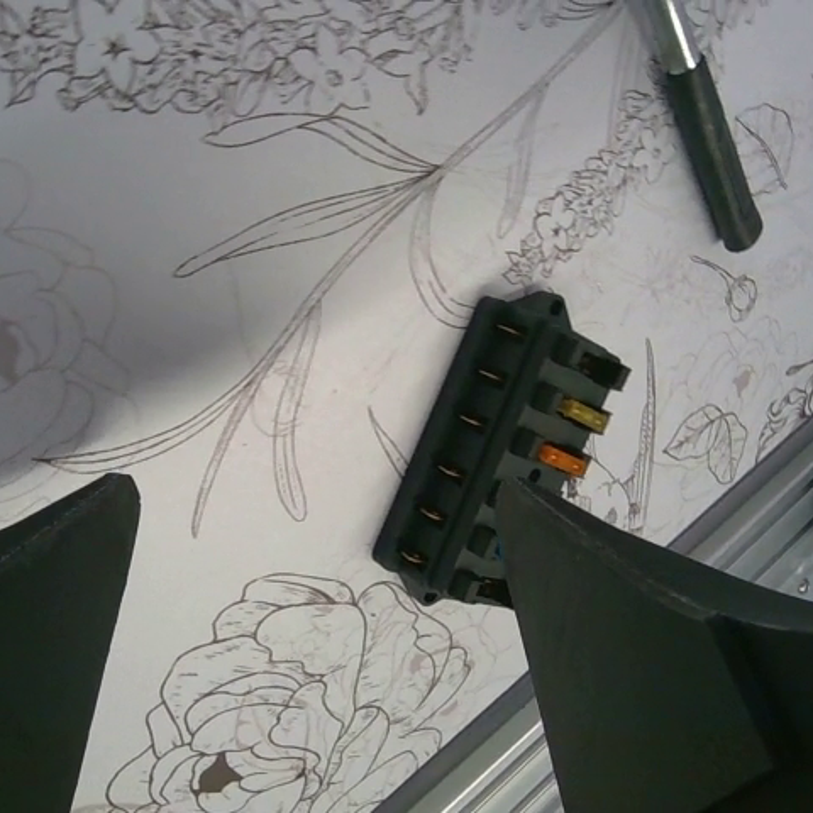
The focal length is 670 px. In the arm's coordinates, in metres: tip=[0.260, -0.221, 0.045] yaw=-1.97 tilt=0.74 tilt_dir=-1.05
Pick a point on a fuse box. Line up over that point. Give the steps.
Fuse box: at (500, 449)
Going straight down, the gripper lands at: (229, 435)
Error right in the picture ≈ 0.077 m
Error up in the picture ≈ -0.011 m
Picture right, in the arm's axes = (cos(yaw), sin(yaw)) = (cos(-1.97), sin(-1.97)) = (-0.389, -0.921)
Picture up, in the arm's axes = (-sin(yaw), cos(yaw)) = (0.921, -0.389)
Move = error right * picture right + error up * picture up = 0.077 * (-0.389, -0.921) + (-0.011) * (0.921, -0.389) = (-0.040, -0.067) m
New position = tip + move = (0.260, -0.221) + (-0.040, -0.067) = (0.220, -0.288) m
Length of the move = sqrt((-0.040)^2 + (-0.067)^2) = 0.078 m
Lined up to begin with (within 0.02 m)? 0.078 >= 0.02, so no
